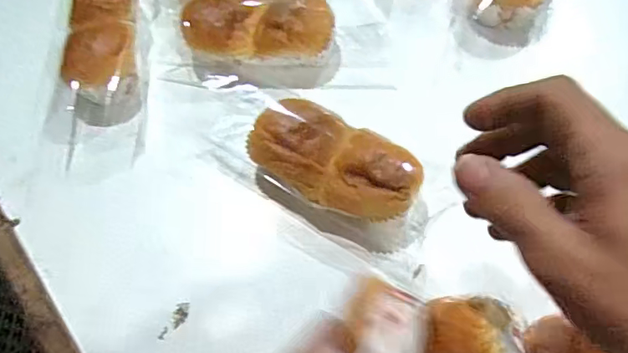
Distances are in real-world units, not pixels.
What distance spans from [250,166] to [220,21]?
0.14m

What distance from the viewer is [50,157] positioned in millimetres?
475

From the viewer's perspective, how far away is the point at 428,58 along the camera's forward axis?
0.51 meters

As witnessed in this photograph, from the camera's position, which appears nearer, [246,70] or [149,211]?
[149,211]

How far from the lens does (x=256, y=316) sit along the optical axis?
15.37 inches

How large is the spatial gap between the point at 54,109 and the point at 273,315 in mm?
296

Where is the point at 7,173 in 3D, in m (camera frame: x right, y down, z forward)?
(-0.272, -0.002, 0.468)

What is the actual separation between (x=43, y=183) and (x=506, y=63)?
1.427 feet

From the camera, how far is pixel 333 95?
491 millimetres

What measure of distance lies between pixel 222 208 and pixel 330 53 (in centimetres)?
19.3

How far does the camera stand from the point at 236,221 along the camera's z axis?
0.43 m

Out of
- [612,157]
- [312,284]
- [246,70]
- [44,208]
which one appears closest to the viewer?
[612,157]

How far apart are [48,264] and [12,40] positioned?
26.1cm

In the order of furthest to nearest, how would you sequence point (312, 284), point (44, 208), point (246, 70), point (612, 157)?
point (246, 70) > point (44, 208) > point (312, 284) > point (612, 157)

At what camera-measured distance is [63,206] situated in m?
0.45

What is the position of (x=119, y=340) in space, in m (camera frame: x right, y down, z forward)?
(-0.147, 0.123, 0.387)

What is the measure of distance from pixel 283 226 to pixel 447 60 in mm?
232

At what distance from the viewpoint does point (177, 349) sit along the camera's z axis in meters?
0.38

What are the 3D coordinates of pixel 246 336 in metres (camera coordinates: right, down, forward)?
(-0.051, 0.120, 0.383)

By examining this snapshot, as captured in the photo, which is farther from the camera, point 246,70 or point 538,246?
point 246,70

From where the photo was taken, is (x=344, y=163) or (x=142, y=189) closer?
(x=344, y=163)

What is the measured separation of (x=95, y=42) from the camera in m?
0.48

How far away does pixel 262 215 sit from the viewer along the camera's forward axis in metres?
0.43
